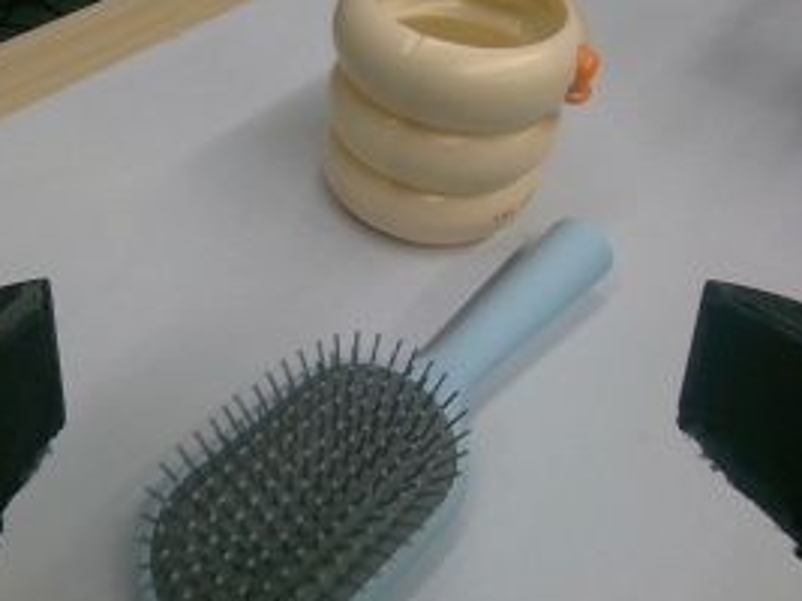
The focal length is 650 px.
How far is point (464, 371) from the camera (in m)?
0.245
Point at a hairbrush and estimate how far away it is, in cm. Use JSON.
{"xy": [304, 494], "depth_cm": 19.5}
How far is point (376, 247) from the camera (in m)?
0.303
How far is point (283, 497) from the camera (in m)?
0.194
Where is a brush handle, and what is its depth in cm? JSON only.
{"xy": [554, 268], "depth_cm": 26.6}
